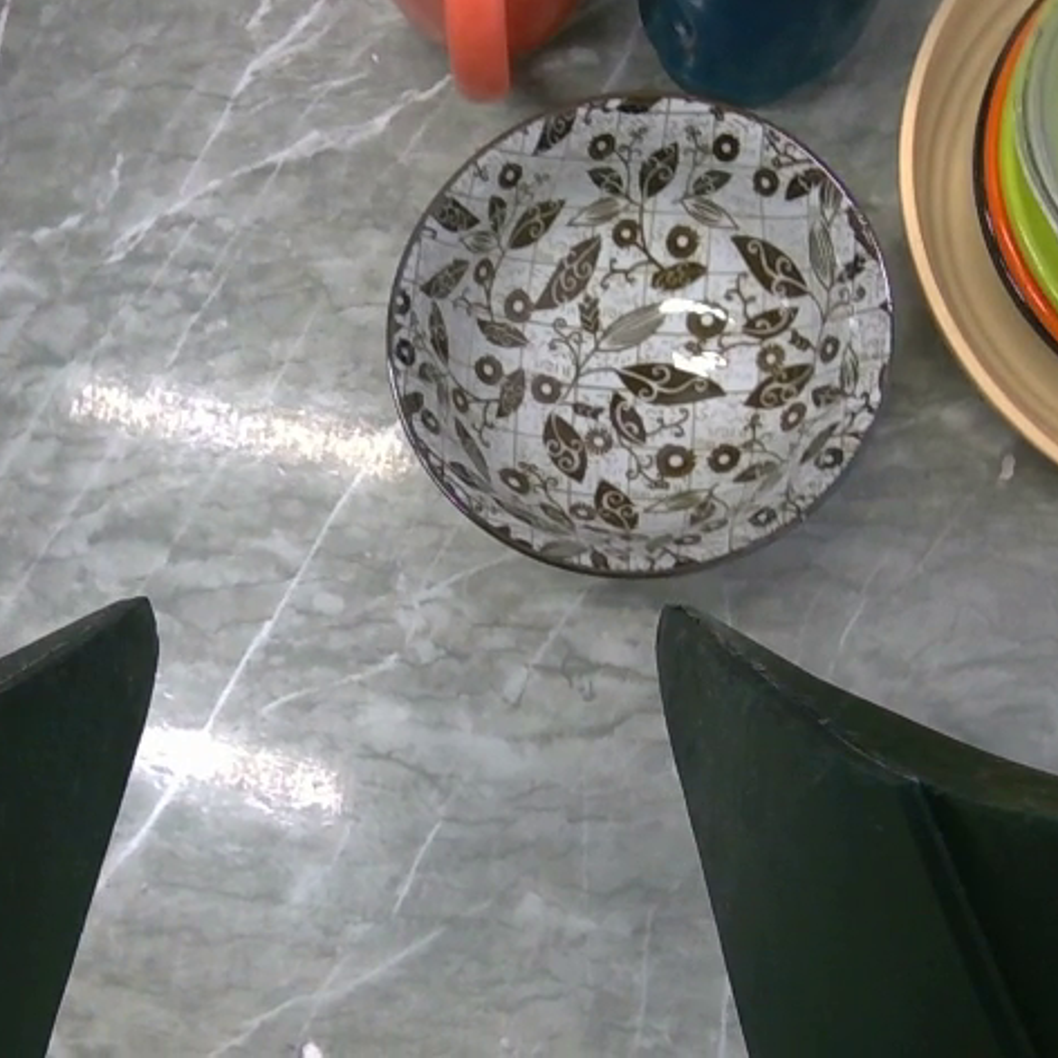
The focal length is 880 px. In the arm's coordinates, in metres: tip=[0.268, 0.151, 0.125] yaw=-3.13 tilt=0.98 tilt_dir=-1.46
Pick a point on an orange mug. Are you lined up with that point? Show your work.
Orange mug: pixel (487, 25)
Going straight down, the gripper lands at: (477, 615)
Error right in the image ≈ 0.014 m
Error up in the image ≈ 0.130 m
Image right, in the arm's axes = (cos(yaw), sin(yaw)) = (cos(-3.13), sin(-3.13)) = (-1.000, -0.012)
Image up, in the arm's axes = (-sin(yaw), cos(yaw)) = (0.012, -1.000)
Move = error right · image right + error up · image up = 0.014 · (-1.000, -0.012) + 0.130 · (0.012, -1.000) = (-0.012, -0.130) m
New position = tip + move = (0.268, 0.151) + (-0.012, -0.130) = (0.256, 0.021) m
Length of the move = √((-0.012)² + (-0.130)²) = 0.131 m
Lined up (within 0.02 m)? 0.131 ≥ 0.02, so no
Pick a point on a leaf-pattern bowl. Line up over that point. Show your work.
Leaf-pattern bowl: pixel (642, 308)
Going straight down, the gripper lands at: (477, 615)
Error right in the image ≈ 0.050 m
Error up in the image ≈ 0.087 m
Image right, in the arm's axes = (cos(yaw), sin(yaw)) = (cos(-3.13), sin(-3.13)) = (-1.000, -0.012)
Image up, in the arm's axes = (-sin(yaw), cos(yaw)) = (0.012, -1.000)
Move = error right · image right + error up · image up = 0.050 · (-1.000, -0.012) + 0.087 · (0.012, -1.000) = (-0.049, -0.088) m
New position = tip + move = (0.268, 0.151) + (-0.049, -0.088) = (0.219, 0.063) m
Length of the move = √((-0.049)² + (-0.088)²) = 0.101 m
Lined up before the move (within 0.02 m)? 0.101 ≥ 0.02, so no
